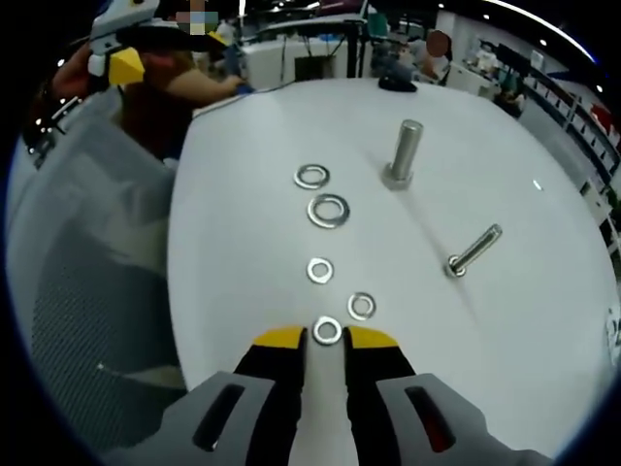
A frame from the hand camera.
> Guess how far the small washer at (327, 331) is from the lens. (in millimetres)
123 millimetres
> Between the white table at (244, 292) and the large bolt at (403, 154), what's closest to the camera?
the white table
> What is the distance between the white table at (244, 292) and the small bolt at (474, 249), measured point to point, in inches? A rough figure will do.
6 inches
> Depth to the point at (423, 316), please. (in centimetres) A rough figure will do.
12 centimetres
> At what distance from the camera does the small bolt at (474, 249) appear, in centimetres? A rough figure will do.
11 centimetres
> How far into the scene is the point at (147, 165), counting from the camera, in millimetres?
181 millimetres
